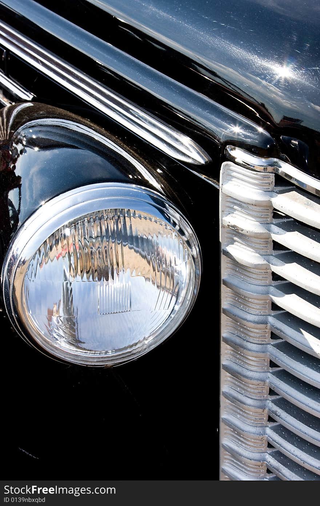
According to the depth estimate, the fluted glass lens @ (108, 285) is seventy-three centimetres from the camera.
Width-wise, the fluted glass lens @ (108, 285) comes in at seventeen centimetres.
